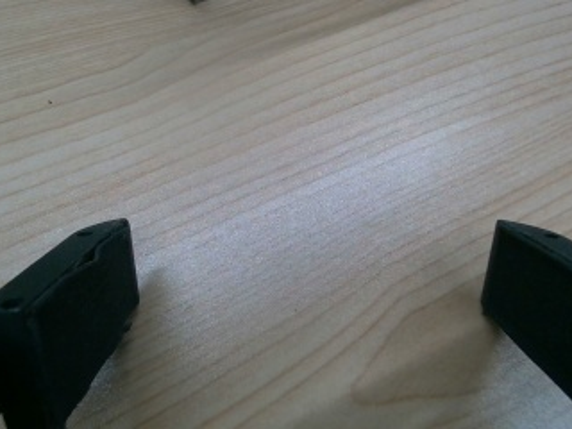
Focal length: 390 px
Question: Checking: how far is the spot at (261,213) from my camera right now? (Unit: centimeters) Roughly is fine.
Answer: 11 cm

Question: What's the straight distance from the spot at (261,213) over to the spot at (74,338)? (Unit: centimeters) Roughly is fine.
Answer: 6 cm

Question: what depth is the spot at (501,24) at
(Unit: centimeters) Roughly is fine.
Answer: 15 cm

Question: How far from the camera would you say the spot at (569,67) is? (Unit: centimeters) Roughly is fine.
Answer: 14 cm

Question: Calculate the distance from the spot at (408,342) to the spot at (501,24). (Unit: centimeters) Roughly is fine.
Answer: 13 cm

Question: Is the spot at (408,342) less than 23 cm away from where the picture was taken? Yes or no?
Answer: yes

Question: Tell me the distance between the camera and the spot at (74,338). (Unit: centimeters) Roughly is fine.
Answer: 6 cm

